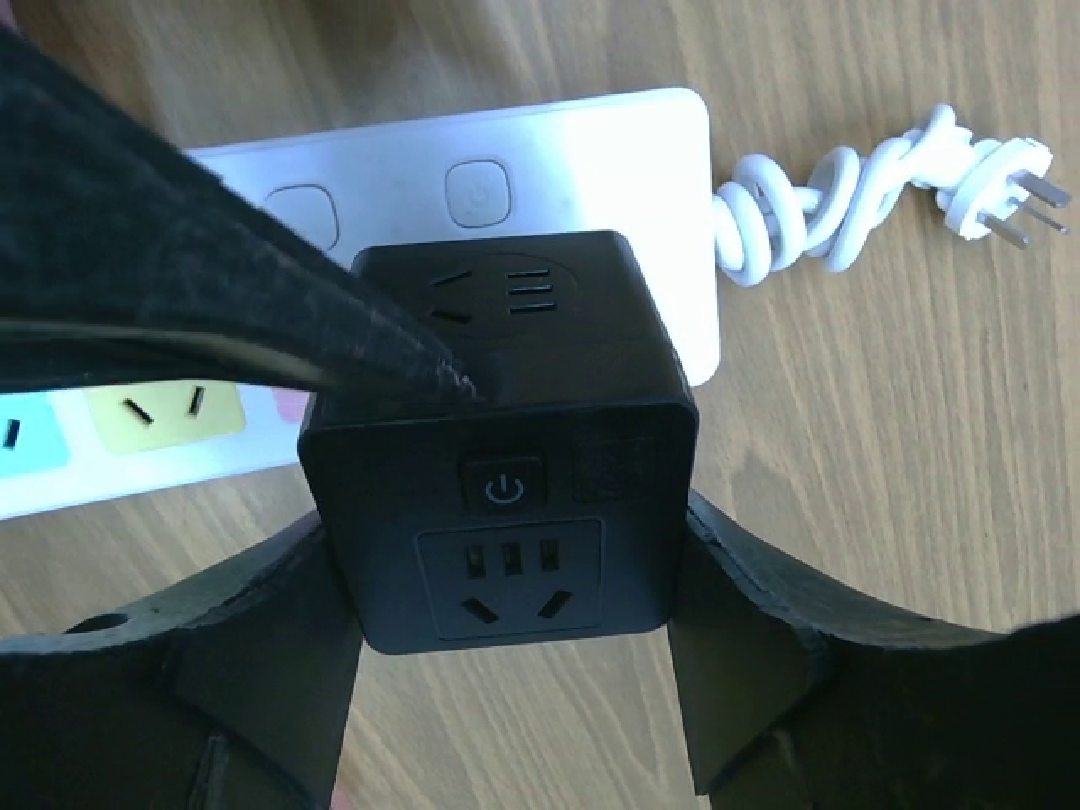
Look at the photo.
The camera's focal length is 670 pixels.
A gripper closing on the power button @ x=500, y=485 needs an opening of about 0.5 inches.
The camera is separated from the power button @ x=500, y=485 by 4.1 inches.
As far as I can tell, the black cube-shaped plug adapter @ x=515, y=515 is 4.3 inches from the camera.
